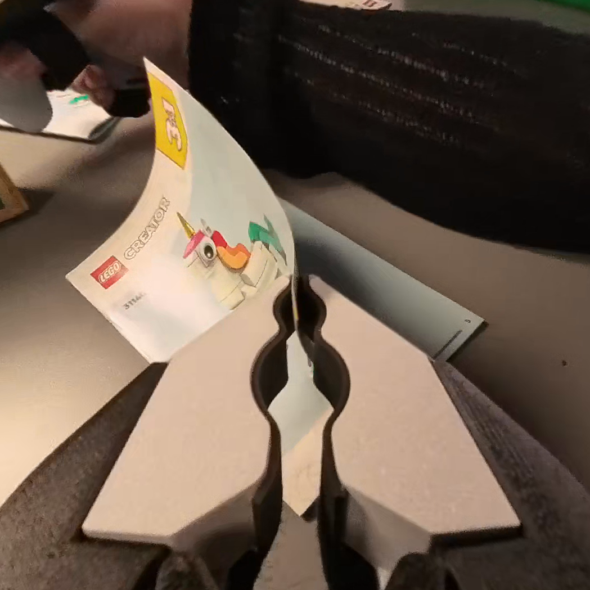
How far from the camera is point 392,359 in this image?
95mm

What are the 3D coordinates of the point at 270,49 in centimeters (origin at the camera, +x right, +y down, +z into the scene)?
(-1.2, -13.5, 26.5)

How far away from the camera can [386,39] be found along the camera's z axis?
0.257 meters

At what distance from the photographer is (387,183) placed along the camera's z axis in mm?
288

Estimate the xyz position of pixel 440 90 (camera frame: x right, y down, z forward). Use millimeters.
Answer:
(79, -108, 249)

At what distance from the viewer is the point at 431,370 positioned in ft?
0.305

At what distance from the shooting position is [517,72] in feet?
0.783

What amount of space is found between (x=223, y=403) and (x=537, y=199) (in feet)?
0.761

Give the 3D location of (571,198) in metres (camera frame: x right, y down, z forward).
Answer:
(0.149, -0.050, 0.242)

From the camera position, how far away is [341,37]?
0.863 ft

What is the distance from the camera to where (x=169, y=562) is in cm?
5.9

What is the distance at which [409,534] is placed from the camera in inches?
2.45

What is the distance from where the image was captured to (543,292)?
0.228m
